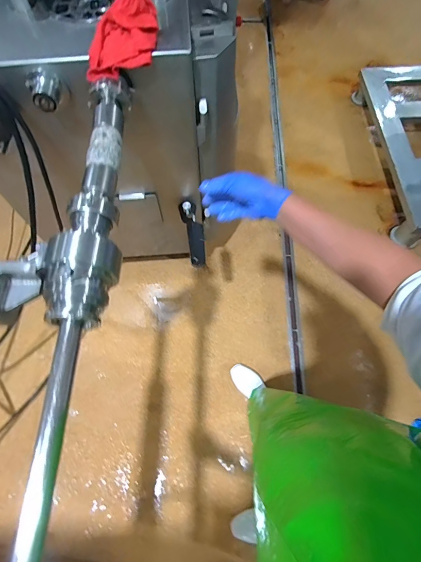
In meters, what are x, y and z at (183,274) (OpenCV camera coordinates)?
(-0.143, -0.036, 1.683)

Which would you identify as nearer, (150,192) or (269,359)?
(150,192)

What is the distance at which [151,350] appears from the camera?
60.49 inches

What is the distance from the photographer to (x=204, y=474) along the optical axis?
4.335ft

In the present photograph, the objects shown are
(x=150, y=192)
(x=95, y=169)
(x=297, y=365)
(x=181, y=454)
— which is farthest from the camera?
(x=297, y=365)

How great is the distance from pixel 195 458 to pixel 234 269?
2.944 feet

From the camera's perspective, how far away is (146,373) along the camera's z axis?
149.6 centimetres

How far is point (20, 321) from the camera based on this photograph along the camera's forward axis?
1538mm

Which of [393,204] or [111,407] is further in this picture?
[393,204]

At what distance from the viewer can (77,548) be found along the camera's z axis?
120.7 centimetres

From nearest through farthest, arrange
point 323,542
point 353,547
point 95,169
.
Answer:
1. point 353,547
2. point 323,542
3. point 95,169

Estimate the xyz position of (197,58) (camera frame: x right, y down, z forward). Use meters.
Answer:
(-0.032, -0.524, 0.755)

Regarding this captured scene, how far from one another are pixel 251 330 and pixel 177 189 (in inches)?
30.07

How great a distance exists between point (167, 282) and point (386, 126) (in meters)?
1.520

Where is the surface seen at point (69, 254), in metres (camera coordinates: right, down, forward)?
(-0.241, -0.045, 0.547)

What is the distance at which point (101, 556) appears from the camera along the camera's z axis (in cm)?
120.2

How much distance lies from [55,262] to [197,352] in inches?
42.20

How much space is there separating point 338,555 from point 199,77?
0.903 metres

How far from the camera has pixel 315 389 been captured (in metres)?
1.449

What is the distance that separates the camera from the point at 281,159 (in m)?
1.987

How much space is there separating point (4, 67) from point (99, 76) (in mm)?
219

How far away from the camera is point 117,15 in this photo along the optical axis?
704 mm

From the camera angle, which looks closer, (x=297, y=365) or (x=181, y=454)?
(x=181, y=454)
